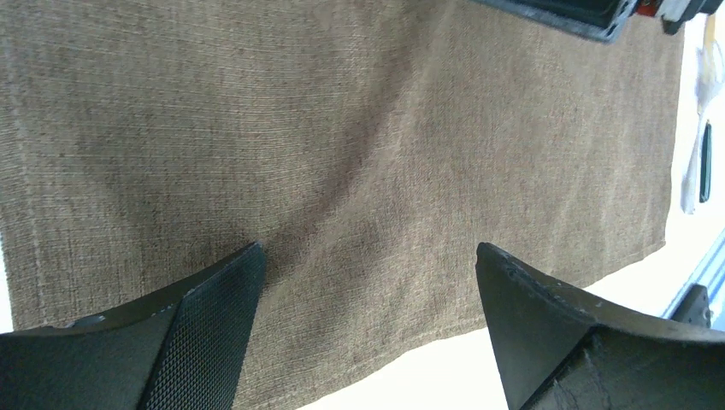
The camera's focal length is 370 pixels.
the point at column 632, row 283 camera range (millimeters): 343
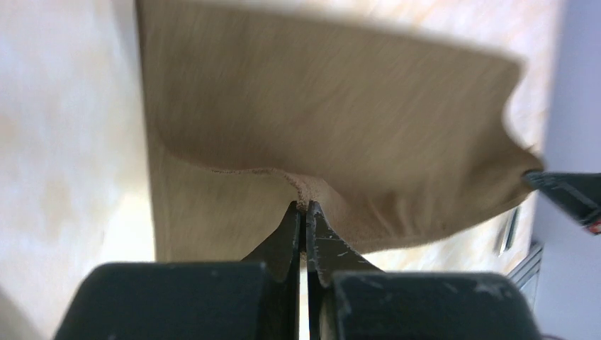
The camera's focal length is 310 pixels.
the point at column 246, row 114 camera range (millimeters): 230
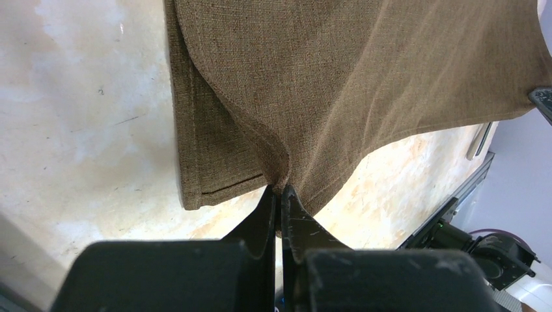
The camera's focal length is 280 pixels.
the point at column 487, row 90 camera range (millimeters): 354
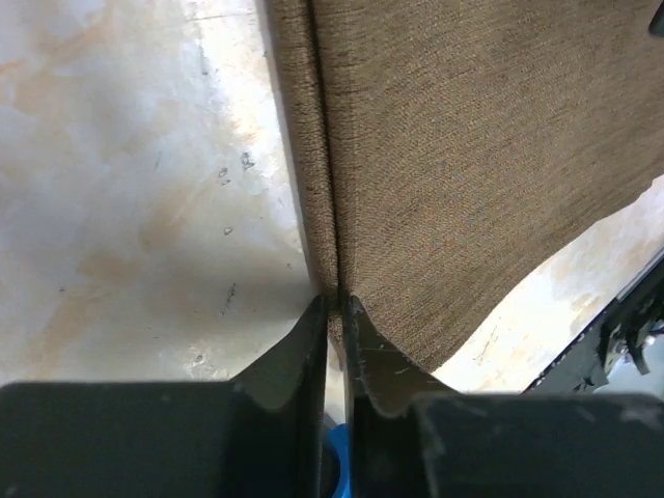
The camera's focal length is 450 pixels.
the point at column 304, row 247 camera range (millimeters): 138
